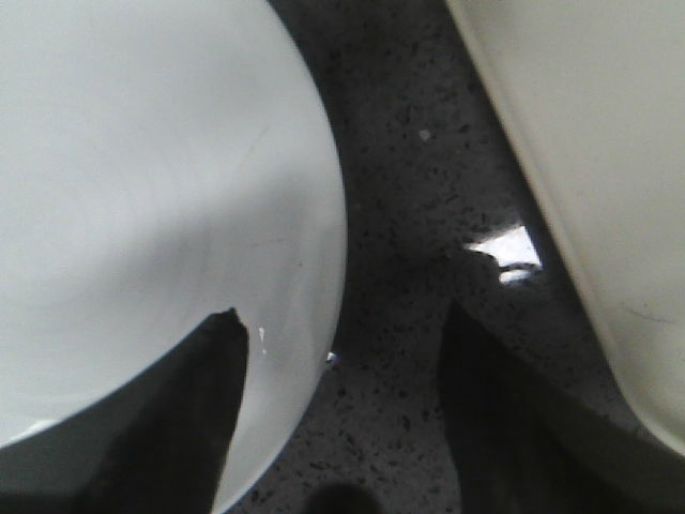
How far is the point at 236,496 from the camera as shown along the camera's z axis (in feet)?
0.47

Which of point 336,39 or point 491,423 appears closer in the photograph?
point 491,423

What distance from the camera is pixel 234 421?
12.4 centimetres

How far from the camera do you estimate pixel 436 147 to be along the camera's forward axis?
14.0 cm

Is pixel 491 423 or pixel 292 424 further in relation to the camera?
pixel 292 424

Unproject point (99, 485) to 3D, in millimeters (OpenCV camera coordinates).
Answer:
(-29, 30, 63)

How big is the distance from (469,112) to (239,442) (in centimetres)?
10.8

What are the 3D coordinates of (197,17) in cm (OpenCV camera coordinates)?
(-3.8, -5.6, 13.8)

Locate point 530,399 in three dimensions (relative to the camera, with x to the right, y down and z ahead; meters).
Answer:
(0.031, 0.027, 0.087)

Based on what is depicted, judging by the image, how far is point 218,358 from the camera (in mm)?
111

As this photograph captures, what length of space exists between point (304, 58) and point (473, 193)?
58mm

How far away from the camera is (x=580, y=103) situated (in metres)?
0.13

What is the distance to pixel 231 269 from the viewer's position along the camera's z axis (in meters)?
0.15

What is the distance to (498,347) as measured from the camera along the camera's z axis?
0.359ft

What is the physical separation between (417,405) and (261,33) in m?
0.11

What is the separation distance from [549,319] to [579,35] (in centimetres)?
7.2

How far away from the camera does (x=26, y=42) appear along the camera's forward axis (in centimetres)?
14.6

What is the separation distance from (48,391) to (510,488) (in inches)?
5.19

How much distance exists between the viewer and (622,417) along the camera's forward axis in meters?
0.14

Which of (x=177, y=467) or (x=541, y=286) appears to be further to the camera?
(x=541, y=286)

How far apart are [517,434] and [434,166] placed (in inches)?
2.92
